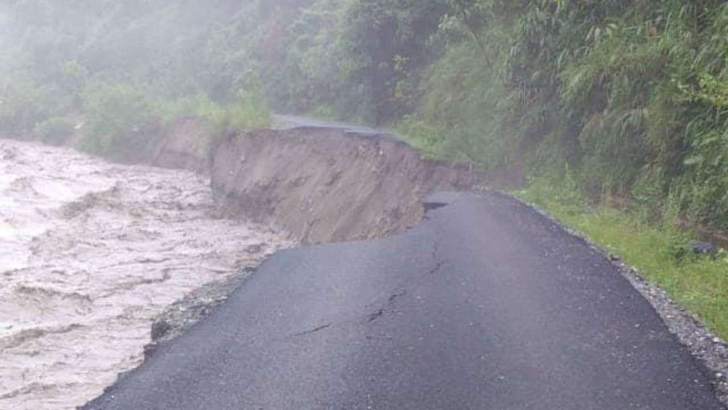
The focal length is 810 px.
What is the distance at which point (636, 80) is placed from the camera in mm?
12969

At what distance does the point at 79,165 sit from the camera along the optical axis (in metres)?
30.5

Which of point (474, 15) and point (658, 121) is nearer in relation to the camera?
point (658, 121)

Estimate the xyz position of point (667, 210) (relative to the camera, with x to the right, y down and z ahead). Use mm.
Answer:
(4207, 75, 11164)

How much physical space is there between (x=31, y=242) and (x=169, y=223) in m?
4.15

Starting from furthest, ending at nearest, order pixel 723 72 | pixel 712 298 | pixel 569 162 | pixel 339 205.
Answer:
pixel 339 205 → pixel 569 162 → pixel 723 72 → pixel 712 298

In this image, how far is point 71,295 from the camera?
1286 cm

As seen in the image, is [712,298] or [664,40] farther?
[664,40]

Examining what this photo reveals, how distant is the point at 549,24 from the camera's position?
16.1 meters

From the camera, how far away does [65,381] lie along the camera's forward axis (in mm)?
8875

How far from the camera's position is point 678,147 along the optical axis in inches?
460

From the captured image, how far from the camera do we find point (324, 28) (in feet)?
112

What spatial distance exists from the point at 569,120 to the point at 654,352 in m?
9.64

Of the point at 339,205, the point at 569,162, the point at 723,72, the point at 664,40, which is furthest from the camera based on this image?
the point at 339,205

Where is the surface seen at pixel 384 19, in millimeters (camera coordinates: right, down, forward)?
(650, -5979, 25922)

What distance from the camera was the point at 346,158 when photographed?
20.3 meters

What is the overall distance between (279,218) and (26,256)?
21.7 feet

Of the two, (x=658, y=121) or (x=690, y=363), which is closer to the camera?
(x=690, y=363)

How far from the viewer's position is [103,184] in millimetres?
26031

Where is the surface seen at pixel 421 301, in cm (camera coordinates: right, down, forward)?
(59, 99, 824)

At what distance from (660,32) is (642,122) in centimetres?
168

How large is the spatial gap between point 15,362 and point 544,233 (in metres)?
7.07

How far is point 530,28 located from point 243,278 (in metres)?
9.15
